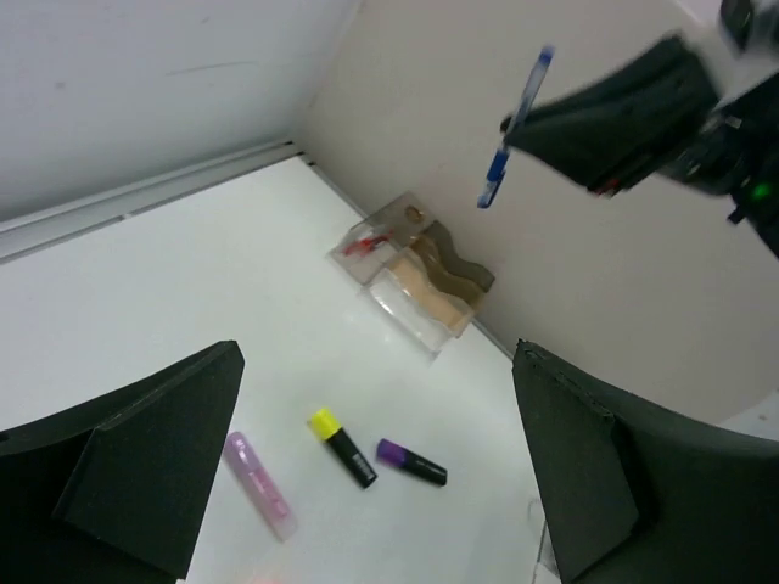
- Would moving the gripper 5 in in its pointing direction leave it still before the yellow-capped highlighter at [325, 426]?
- Yes
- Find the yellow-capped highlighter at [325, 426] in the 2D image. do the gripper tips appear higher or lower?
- Higher
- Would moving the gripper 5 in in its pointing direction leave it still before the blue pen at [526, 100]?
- Yes
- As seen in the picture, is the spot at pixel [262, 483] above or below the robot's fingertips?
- Below
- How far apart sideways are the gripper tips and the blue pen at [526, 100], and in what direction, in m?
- Right 0.104 m
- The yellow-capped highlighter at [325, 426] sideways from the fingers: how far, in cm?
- Left 7.3 cm
